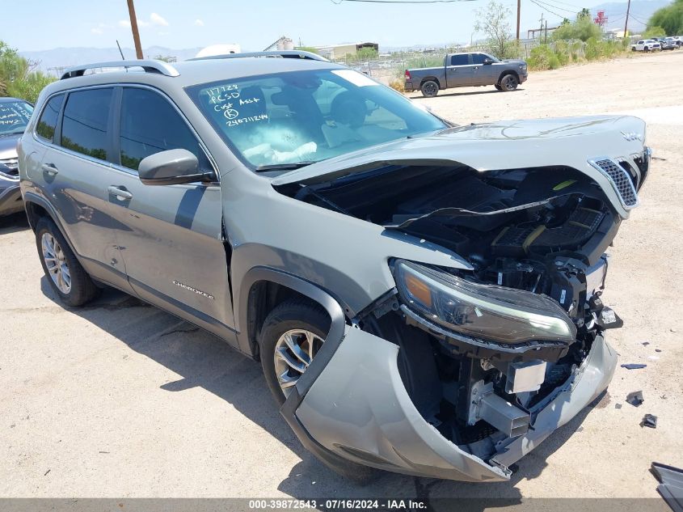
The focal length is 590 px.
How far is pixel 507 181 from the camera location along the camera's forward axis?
3289 mm

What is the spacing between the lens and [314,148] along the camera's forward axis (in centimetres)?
337

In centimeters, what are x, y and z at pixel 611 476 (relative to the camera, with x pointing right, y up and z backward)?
(126, -103, -275)

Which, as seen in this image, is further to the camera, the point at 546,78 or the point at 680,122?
the point at 546,78

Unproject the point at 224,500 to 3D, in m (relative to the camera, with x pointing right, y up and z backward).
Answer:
(-0.56, -1.17, -2.82)

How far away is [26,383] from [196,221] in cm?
193

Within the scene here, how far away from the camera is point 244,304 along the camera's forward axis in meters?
3.08

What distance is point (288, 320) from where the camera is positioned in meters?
2.78

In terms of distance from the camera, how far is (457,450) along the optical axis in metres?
2.20

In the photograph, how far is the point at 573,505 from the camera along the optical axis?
8.54 ft

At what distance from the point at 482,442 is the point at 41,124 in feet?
14.6

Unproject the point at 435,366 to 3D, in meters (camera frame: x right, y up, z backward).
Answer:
(0.40, -0.48, -2.54)

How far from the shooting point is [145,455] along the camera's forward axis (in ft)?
10.5

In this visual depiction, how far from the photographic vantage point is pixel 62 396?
3.85 m

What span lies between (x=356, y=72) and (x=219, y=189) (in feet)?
5.86

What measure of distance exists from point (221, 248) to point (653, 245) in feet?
13.9

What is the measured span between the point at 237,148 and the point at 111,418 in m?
1.80

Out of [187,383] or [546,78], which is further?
[546,78]

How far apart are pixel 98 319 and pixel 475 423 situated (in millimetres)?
3632

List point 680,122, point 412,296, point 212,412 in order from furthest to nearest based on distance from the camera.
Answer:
point 680,122 → point 212,412 → point 412,296

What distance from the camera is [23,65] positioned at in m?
23.2

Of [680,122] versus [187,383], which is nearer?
[187,383]

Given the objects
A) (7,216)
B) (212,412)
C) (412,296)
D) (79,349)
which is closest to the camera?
(412,296)
